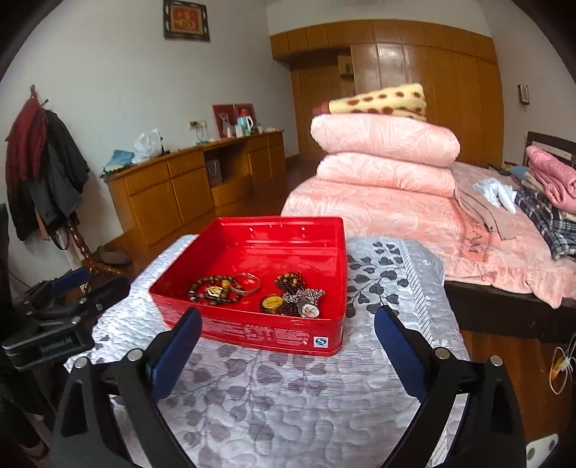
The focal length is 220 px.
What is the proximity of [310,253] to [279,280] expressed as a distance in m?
0.118

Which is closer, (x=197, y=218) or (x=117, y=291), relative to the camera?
(x=117, y=291)

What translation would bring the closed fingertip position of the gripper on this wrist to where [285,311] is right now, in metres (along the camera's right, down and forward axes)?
(-0.004, 0.049, 0.150)

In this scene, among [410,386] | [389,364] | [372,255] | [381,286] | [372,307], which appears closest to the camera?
[410,386]

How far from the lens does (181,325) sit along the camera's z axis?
8.8 cm

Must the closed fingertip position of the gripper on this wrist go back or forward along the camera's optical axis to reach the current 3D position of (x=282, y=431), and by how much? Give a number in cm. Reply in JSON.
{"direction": "forward", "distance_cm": 2.2}

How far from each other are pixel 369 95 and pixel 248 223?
0.810 m

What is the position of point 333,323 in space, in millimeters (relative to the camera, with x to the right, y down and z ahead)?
(42, 71, 192)

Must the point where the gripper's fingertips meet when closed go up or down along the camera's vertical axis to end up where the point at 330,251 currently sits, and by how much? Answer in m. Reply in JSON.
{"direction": "up", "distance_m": 0.026}

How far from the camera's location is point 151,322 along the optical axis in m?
0.279

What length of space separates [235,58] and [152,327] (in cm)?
327.7

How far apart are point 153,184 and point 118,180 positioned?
282 millimetres

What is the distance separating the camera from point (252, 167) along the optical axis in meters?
2.315

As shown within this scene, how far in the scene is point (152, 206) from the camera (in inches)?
54.86

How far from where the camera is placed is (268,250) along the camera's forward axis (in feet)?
1.396

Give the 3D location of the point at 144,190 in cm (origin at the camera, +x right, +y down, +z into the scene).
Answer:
(-102.3, -38.9, 130.9)

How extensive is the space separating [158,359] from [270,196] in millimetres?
2229

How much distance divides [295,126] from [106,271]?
3.851 m

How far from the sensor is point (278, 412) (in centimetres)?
16.9

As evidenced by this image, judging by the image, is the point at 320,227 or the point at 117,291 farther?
the point at 320,227

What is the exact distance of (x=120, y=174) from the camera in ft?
3.660

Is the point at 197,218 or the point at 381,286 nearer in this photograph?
the point at 381,286

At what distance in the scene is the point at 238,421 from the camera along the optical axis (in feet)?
0.532

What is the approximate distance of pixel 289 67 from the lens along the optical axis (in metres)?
3.191

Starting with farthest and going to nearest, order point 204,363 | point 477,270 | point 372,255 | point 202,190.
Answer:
point 202,190 > point 477,270 > point 372,255 > point 204,363

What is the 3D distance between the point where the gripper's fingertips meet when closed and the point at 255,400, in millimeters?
136

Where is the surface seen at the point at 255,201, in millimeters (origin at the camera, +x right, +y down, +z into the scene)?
(-318, -428, 2128)
